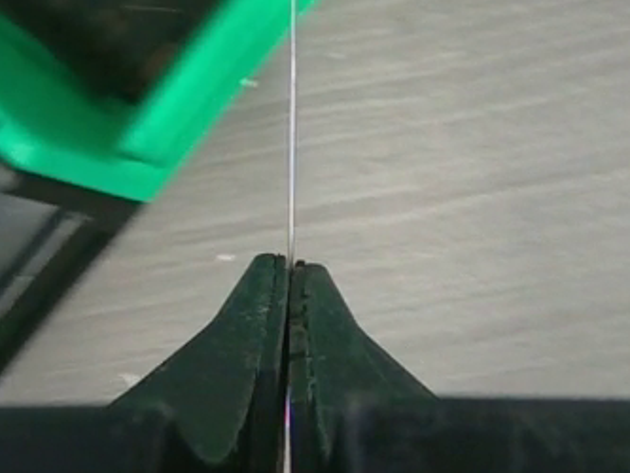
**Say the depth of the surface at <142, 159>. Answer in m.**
0.287m.

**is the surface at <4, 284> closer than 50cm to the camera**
Yes.

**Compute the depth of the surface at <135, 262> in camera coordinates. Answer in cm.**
34.1cm.

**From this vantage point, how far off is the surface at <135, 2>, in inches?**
11.6in.

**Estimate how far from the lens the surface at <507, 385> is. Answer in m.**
0.365m.

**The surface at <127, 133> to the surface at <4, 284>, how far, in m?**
0.076m.

